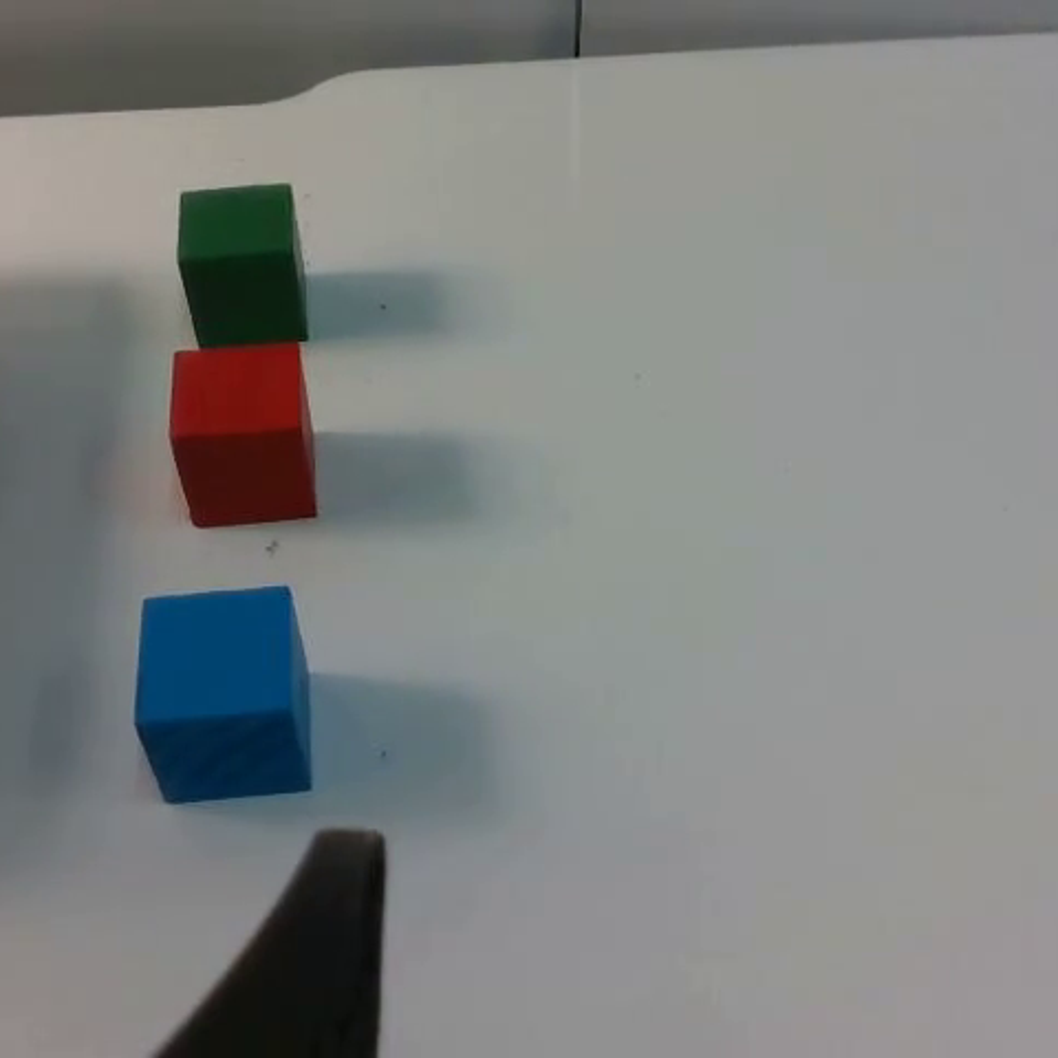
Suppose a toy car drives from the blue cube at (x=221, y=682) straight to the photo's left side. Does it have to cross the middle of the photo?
No.
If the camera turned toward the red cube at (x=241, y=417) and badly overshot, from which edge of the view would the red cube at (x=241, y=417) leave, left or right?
Right.
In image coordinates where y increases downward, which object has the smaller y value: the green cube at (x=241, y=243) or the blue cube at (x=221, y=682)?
The green cube.
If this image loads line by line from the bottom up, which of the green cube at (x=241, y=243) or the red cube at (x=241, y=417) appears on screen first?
The red cube.
